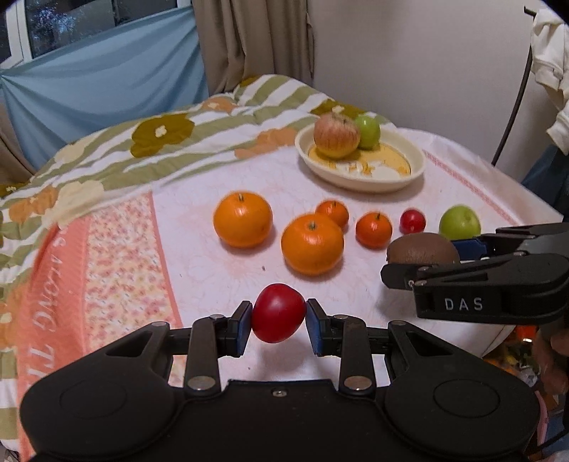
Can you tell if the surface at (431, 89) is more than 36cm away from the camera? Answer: Yes
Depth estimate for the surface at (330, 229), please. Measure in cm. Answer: 23.5cm
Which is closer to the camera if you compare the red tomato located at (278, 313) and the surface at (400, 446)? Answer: The surface at (400, 446)
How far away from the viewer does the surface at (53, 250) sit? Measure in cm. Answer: 26.5cm
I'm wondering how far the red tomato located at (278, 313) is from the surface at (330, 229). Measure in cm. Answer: 11.9cm
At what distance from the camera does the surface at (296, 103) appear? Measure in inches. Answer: 40.7in
